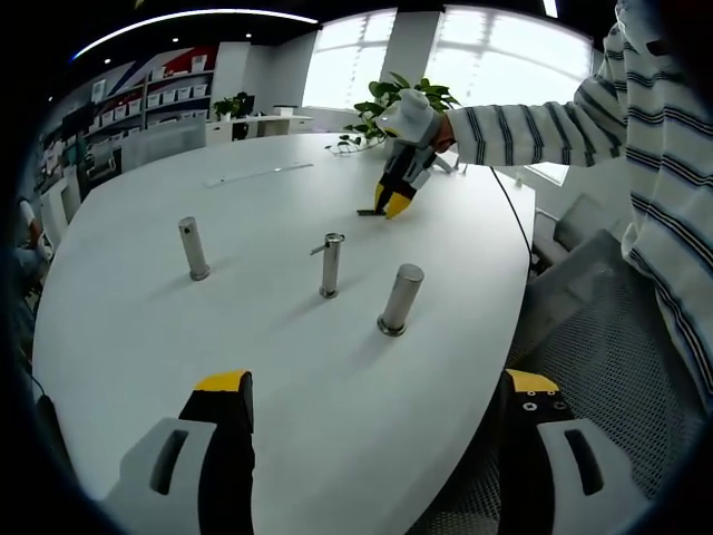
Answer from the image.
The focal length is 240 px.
Less than 0.06 m from the camera: is that where point (262, 382) is? Answer yes or no. no
Less than 0.4 m from the camera: is that where point (177, 304) is? Answer yes or no. yes
Less than 1 m from the camera: is that where point (379, 174) is? Answer yes or no. yes
Less than 0.19 m from the camera: is that where point (350, 409) is? Answer yes or no. yes
Less than 0.33 m from the camera: is that where point (270, 285) is? Answer yes or no. yes
Less than 0.8 m from the camera: is that where point (508, 241) is? Answer yes or no. yes
